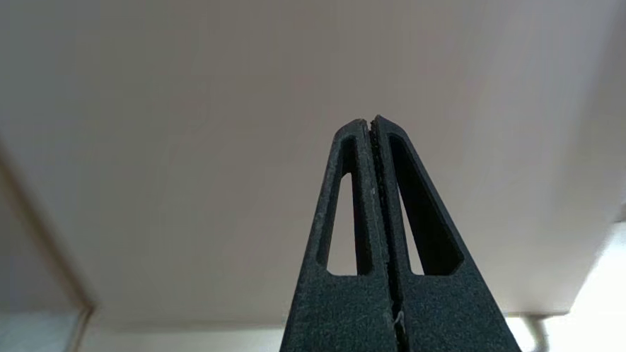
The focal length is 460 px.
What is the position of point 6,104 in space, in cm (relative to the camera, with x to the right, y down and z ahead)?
(-40.5, -9.5, 61.2)

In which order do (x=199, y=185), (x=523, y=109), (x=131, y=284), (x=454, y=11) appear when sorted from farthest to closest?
(x=131, y=284) → (x=199, y=185) → (x=523, y=109) → (x=454, y=11)

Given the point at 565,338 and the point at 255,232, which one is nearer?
the point at 255,232

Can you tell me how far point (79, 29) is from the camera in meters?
0.542

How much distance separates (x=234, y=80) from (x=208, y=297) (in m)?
0.476

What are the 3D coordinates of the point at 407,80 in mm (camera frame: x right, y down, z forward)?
(121, -122, 579)

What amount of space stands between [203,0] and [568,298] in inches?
33.29

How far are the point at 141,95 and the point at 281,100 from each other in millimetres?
181

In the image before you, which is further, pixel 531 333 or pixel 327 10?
pixel 531 333

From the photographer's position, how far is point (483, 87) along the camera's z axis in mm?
584

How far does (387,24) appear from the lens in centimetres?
53.2

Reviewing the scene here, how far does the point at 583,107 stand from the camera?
1.978 ft

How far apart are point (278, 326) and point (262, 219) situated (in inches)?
11.37

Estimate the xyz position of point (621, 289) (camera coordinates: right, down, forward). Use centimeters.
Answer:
(65.5, 24.1, 95.6)

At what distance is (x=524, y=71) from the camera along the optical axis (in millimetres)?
568

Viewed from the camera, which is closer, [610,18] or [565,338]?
[610,18]

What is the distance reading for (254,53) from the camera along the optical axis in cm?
55.8

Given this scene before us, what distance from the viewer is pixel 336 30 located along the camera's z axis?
1.767ft

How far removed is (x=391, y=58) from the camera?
56.1 centimetres

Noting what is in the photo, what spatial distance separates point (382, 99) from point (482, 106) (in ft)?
0.447

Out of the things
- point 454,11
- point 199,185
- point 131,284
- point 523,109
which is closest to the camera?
point 454,11

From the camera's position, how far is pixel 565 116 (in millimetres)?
612

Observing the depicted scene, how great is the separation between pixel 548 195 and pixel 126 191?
0.654 meters
